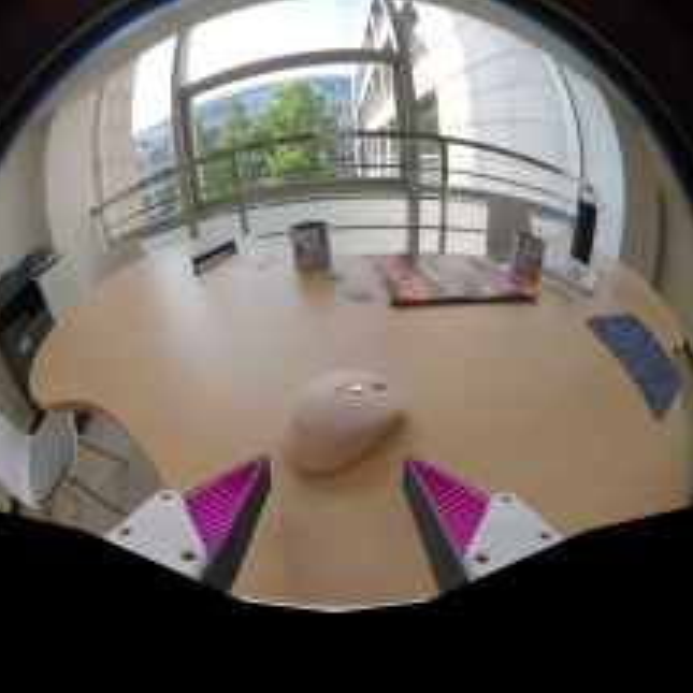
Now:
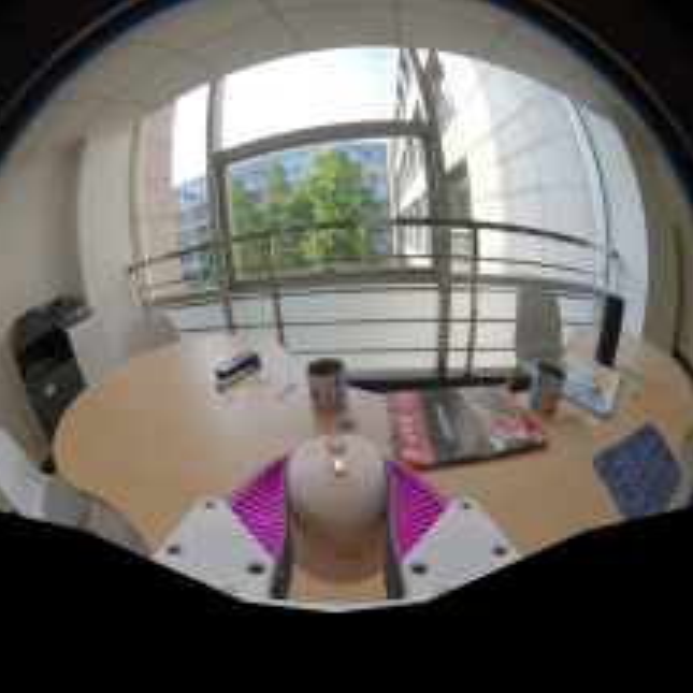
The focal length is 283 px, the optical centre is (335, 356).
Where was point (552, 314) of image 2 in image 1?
[524, 224]
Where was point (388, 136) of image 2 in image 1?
[355, 63]
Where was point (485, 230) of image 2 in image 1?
[454, 145]
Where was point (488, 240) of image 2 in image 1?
[457, 155]
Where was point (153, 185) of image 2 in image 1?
[116, 131]
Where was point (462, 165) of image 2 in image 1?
[432, 96]
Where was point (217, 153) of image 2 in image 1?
[182, 87]
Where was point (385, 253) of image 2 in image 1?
[352, 164]
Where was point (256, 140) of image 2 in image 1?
[222, 72]
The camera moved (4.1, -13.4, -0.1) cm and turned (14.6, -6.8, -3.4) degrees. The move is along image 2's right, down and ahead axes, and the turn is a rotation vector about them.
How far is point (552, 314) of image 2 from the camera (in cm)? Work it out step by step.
In image 1: (524, 224)
Lens distortion: too large to triangulate
Estimated depth ≈ 122.4 cm
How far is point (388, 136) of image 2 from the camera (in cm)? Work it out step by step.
In image 1: (355, 63)
Lens distortion: too large to triangulate
Estimated depth ≈ 137.0 cm
